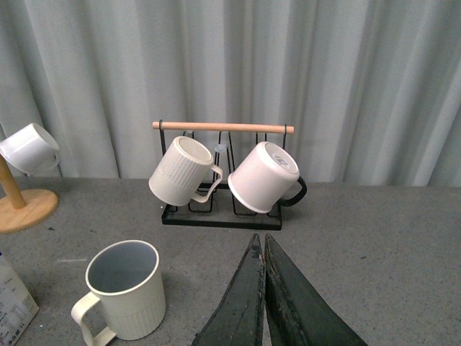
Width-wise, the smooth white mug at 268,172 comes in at 11.4 cm.
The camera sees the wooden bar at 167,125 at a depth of 51.0 cm.
